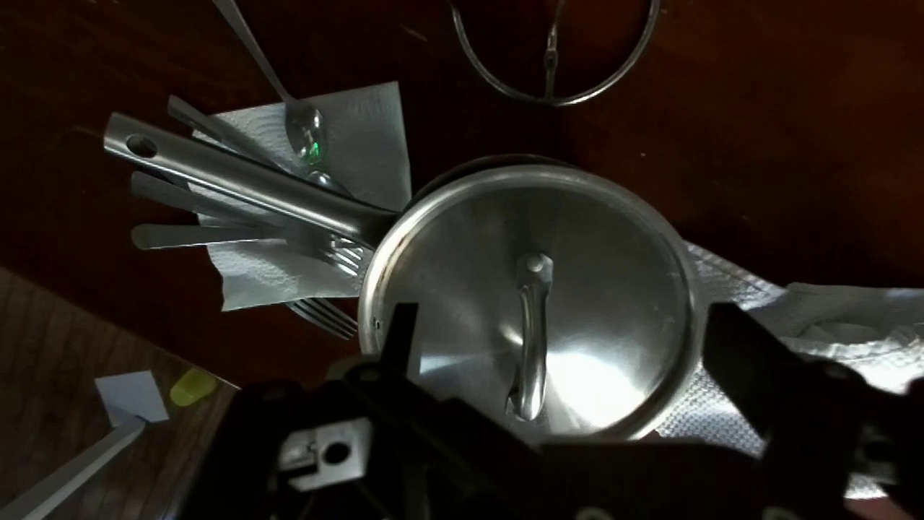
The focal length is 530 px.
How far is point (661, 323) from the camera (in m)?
0.29
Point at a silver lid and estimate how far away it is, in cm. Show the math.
Location: (570, 288)
Edges: (397, 223), (692, 374)
Size in the image = sqrt((692 - 397)**2 + (374 - 223)**2) = 331 px
Real size ~ 17.9 cm
Depth = focal length * real size / size in the image = 530 * 17.9 / 331 = 28.7 cm
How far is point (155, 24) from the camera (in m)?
0.36
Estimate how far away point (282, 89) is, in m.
0.36
